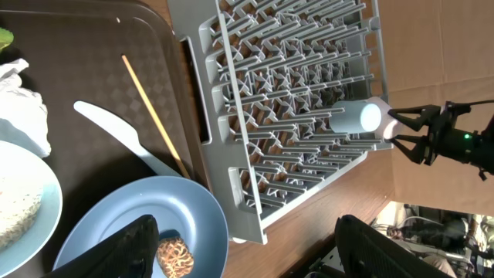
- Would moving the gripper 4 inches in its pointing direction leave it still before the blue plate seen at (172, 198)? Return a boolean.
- true
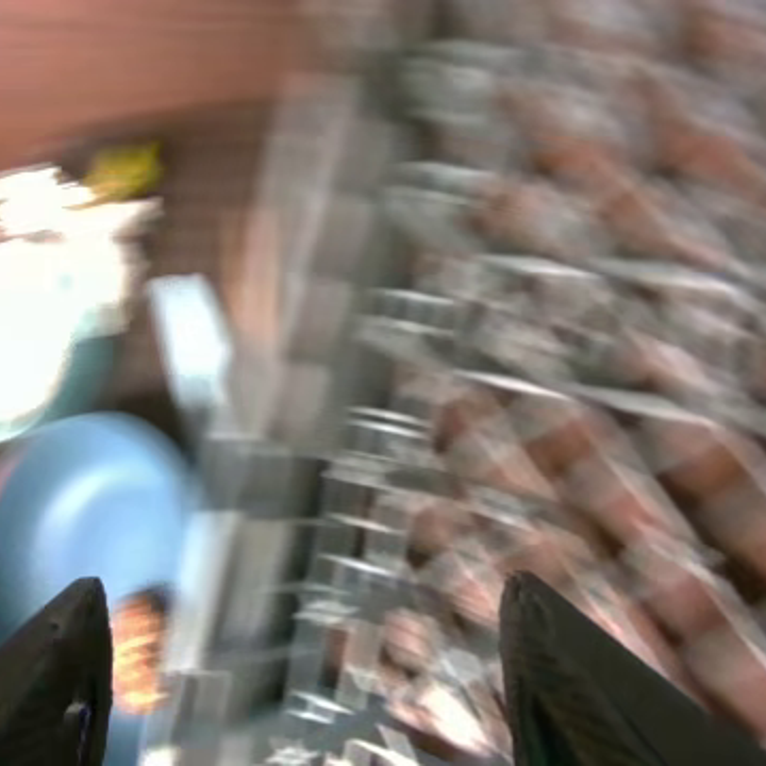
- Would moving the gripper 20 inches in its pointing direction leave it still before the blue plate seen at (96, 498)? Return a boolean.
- false
